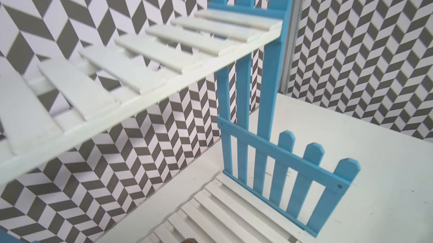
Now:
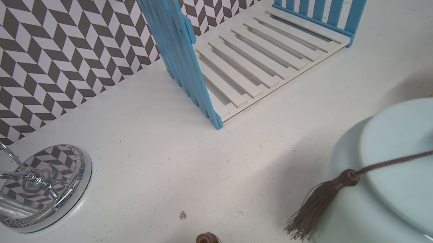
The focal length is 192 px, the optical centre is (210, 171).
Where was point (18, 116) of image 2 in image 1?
out of view
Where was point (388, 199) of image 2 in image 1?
out of view
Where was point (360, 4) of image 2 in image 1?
[321, 221]
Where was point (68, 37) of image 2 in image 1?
out of view
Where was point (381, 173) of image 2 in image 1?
out of view
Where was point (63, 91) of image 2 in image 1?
out of view
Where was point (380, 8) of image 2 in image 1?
hidden
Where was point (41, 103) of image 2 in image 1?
out of view
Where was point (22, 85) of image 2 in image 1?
out of view
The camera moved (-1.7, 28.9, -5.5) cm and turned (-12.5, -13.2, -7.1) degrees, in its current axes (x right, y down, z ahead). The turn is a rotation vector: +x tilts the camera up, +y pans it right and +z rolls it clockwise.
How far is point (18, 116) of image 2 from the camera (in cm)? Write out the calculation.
In image 1: out of view, so can't triangulate
Depth by eye ≈ 40.3 cm
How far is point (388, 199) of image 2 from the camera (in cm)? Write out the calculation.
In image 1: out of view, so can't triangulate
Depth by eye ≈ 11.1 cm
